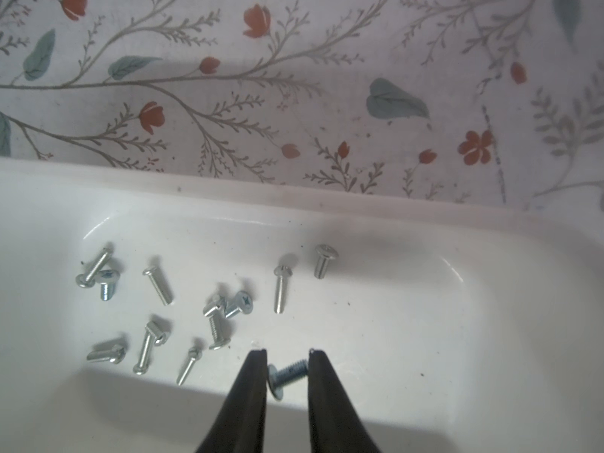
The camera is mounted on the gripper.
- I need to know: is the dozen screws @ (x=157, y=285) over 200mm from the camera? Return a boolean.
- False
- Estimate depth: the spot at pixel (x=497, y=104). Report lengths in mm. Tell me briefly.
- Close to 132mm.
- Compute the depth of the spot at pixel (x=282, y=42) in camera coordinates. Report lengths in mm. Answer in a sentence.
- It's 133mm away.
- Estimate the camera's range to the spot at pixel (x=523, y=87). Report lengths in mm. Tell me briefly.
- 130mm from the camera.
